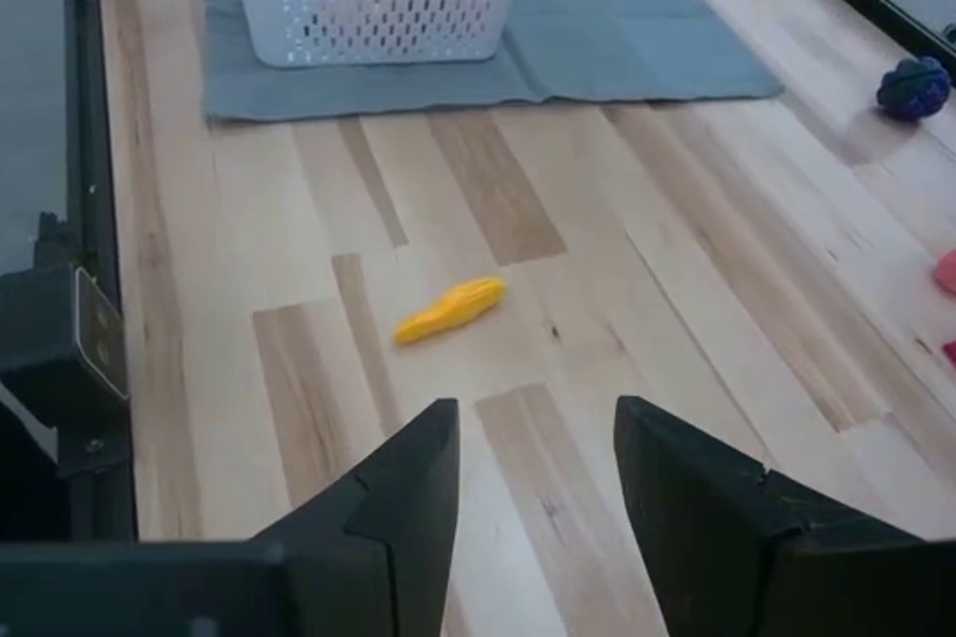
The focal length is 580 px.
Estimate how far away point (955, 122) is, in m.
0.520
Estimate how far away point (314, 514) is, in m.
0.063
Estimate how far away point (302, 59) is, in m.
0.380
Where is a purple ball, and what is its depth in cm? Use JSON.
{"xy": [910, 84], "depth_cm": 47.7}
